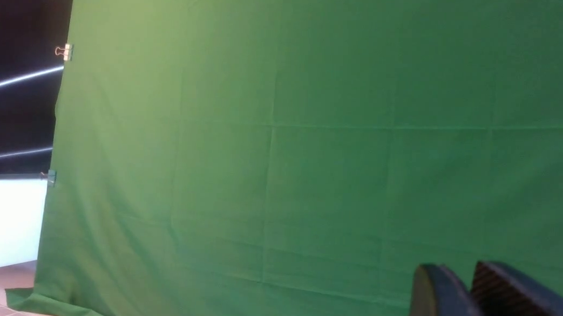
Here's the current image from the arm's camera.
What's the depth to point 368,213?
29.1 inches.
what depth is point 8,117 at
47.8 inches, roughly.
How far apart, point to point, are point 8,117 and point 368,213?
Straight line: 37.4 inches.
